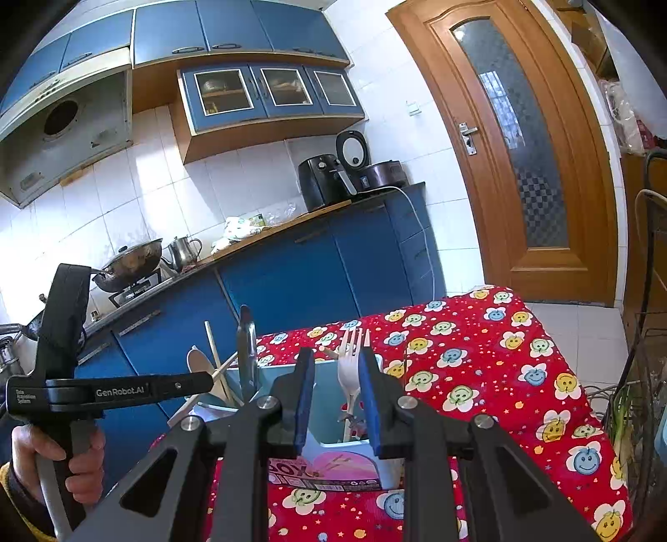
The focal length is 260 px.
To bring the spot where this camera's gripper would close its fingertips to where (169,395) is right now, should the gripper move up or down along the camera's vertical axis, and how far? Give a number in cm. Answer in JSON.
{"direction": "down", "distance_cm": 3.7}

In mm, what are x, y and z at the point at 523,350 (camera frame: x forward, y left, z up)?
(243, -231, -74)

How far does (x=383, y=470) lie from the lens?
16.3 cm

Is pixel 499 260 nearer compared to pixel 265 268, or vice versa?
pixel 265 268

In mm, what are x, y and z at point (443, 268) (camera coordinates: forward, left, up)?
(1545, -704, 136)

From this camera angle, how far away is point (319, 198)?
1215 millimetres

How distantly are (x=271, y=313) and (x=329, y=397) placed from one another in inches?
25.57

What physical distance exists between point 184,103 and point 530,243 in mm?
1791

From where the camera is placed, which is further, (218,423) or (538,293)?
(538,293)

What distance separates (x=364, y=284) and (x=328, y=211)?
0.357 meters

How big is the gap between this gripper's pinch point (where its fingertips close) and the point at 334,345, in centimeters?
30.7

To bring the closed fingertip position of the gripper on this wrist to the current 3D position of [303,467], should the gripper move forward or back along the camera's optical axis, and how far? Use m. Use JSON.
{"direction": "forward", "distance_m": 0.046}

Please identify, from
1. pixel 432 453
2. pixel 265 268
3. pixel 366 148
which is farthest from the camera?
pixel 366 148

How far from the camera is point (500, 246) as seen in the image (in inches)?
46.24

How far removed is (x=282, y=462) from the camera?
179 millimetres

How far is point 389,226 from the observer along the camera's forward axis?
120.9 cm

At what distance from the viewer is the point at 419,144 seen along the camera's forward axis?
4.129 feet

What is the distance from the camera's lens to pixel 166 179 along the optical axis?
3.204 feet

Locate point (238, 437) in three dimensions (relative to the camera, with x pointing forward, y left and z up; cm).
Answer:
(6.1, 2.7, -4.2)

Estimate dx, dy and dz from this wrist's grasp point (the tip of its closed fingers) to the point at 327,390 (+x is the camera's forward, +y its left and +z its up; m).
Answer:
(0.087, 0.007, -0.053)

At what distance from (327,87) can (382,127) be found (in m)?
0.432

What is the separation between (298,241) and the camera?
884mm

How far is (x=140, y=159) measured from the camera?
2.853 feet

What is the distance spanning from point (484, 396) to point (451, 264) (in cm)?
142.8

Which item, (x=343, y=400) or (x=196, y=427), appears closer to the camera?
(x=196, y=427)

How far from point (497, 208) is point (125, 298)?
1731 mm

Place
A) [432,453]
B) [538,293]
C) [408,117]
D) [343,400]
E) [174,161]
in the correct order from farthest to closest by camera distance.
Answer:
[408,117] → [538,293] → [174,161] → [343,400] → [432,453]
